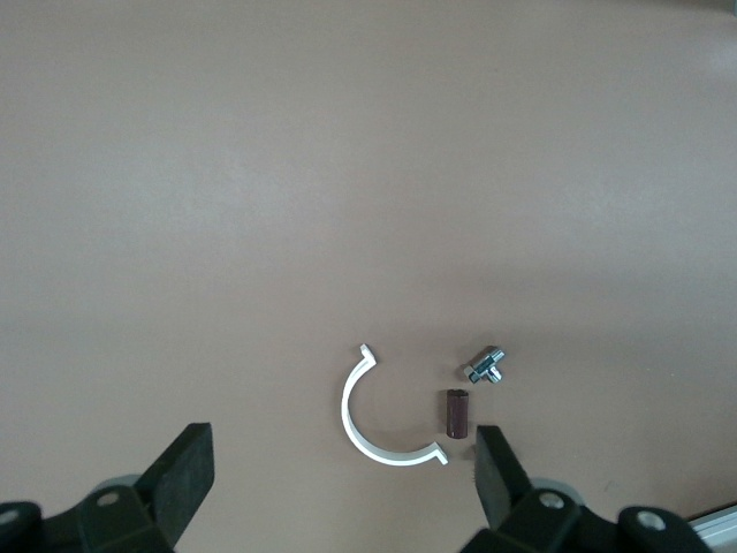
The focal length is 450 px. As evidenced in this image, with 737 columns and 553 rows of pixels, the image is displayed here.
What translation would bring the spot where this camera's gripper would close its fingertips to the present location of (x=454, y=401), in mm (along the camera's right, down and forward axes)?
(121, 100, 439)

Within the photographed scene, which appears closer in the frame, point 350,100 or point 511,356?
point 350,100

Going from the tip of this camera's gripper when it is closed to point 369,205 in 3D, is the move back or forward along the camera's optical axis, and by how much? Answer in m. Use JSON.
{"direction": "forward", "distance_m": 0.432}

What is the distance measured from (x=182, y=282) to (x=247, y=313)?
0.097 meters

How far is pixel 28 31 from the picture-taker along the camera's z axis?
1.871ft

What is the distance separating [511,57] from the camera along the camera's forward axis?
57.5 centimetres

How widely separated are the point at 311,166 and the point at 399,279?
190 mm

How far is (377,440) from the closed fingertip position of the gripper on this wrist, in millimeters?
497

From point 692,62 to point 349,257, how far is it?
0.515 metres

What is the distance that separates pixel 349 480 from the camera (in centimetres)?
63.9

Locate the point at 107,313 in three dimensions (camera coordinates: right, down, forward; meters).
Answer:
(-0.365, 0.045, 0.612)

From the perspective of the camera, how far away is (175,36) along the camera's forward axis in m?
0.571

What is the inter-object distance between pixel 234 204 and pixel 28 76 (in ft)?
1.019

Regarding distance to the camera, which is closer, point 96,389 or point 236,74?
point 236,74

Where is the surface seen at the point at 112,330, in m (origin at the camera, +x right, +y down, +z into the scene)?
(-0.361, 0.067, 0.615)

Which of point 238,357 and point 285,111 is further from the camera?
point 238,357

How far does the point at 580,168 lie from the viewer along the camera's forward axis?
59.1 cm

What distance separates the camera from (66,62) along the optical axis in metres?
0.575

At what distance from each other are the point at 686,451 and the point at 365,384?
473mm

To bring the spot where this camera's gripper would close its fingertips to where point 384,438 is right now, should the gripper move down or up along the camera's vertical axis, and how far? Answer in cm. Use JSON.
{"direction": "down", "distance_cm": 16.0}

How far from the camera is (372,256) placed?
23.77 inches

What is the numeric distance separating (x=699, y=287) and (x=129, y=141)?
797 mm

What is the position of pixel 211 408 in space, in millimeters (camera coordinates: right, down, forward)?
(-227, 179, 627)

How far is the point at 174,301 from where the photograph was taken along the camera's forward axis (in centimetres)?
61.0

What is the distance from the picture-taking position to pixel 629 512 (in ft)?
0.350
